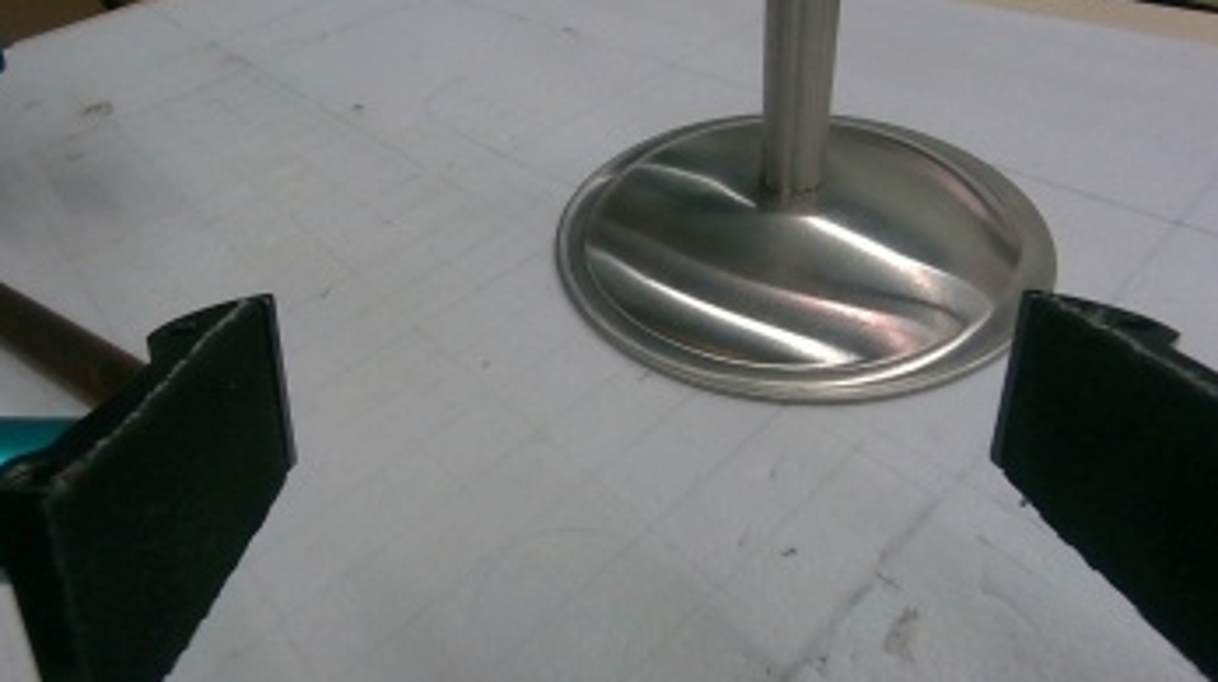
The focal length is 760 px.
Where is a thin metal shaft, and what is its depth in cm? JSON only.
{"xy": [813, 5], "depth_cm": 20.0}
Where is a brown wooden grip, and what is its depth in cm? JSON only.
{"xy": [47, 341], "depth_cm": 22.8}
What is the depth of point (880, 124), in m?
0.277
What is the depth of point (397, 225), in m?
0.275
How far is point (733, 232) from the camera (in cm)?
23.3
